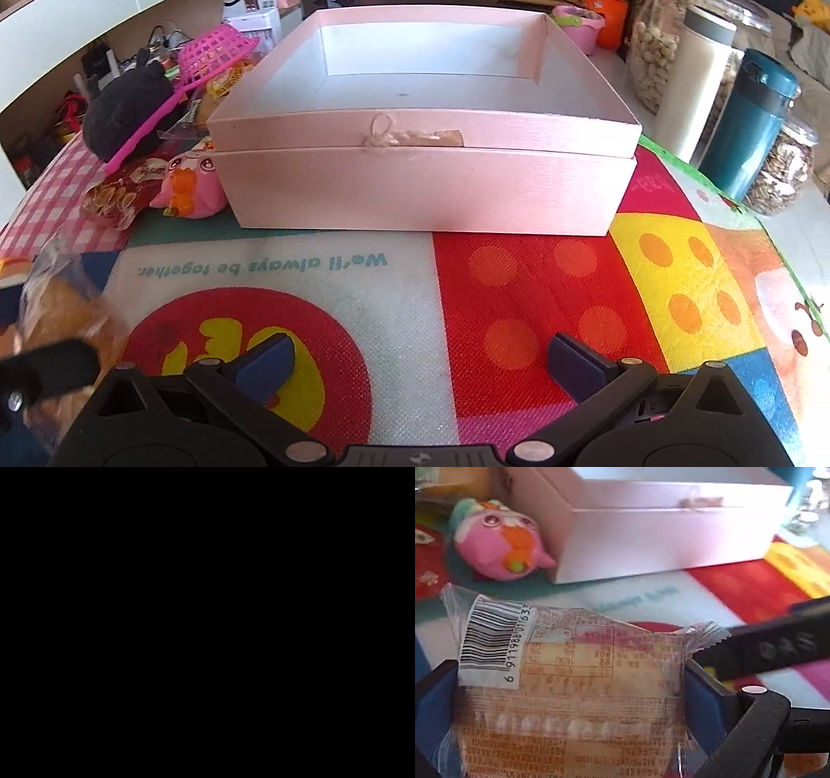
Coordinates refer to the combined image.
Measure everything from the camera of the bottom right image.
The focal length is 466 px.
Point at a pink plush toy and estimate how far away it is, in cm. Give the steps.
Location: (497, 536)
Edges: (456, 553), (533, 522)
Span in pixels = sqrt((533 - 456)^2 + (553 - 522)^2) = 83 px
Physical span ≈ 4.7 cm
Distance = focal length * physical span / span in pixels = 466 * 4.7 / 83 = 26.4 cm
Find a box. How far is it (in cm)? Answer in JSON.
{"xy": [658, 530], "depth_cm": 29.0}
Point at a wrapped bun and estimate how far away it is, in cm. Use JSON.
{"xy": [447, 474], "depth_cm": 28.3}
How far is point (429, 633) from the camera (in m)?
0.219
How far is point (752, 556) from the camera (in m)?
0.362
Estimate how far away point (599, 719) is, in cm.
12.3
